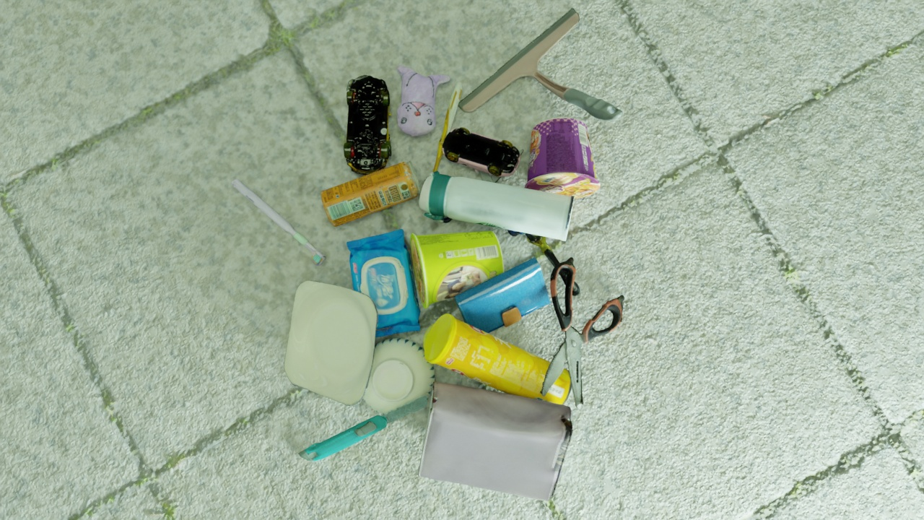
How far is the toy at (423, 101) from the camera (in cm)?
103.0
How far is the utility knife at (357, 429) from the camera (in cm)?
96.1
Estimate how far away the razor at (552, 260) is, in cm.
101.6
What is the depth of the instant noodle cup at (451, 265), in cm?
97.7
